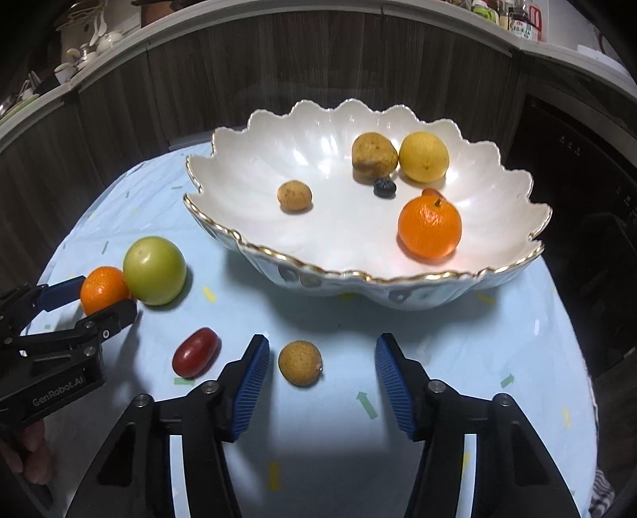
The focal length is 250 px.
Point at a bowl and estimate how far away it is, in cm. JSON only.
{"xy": [279, 263], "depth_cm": 8.4}
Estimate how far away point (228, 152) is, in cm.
18.8
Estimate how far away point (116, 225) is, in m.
0.204
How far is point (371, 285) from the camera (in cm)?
9.0
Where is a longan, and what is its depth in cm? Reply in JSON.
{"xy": [299, 363], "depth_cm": 11.1}
